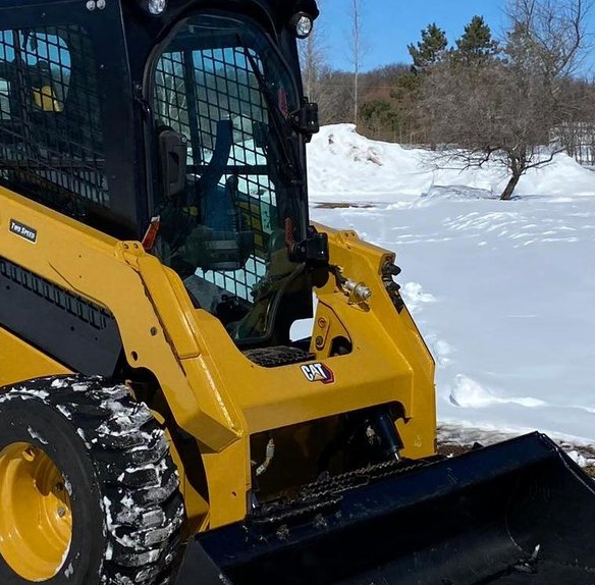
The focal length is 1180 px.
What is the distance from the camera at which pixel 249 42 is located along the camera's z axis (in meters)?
4.86

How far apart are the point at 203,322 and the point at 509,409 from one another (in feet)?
14.2

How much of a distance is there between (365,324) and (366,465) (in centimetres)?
57

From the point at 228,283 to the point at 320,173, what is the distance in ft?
107

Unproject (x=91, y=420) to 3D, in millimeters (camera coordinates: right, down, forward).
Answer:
(-688, 426, 3888)

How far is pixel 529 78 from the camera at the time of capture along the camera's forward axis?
83.4ft

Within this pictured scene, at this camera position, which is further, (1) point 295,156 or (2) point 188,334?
(1) point 295,156

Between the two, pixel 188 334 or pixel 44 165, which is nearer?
pixel 188 334

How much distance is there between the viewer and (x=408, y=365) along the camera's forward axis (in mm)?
4803

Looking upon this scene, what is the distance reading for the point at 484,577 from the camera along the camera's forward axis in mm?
4530

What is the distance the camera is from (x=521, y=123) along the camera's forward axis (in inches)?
968

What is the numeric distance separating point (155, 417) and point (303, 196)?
135 centimetres

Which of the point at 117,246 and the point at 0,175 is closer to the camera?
the point at 117,246

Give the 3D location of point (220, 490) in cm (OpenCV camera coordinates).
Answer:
(-26, 67, 393)

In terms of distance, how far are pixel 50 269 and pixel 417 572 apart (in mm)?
1743

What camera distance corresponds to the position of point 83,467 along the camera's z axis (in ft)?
12.5

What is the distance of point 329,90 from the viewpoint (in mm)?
55074

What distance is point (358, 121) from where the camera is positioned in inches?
2199

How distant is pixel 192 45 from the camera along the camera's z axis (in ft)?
15.1

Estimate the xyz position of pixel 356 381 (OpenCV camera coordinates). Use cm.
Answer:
(22, 34, 454)

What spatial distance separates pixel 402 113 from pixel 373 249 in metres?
46.0
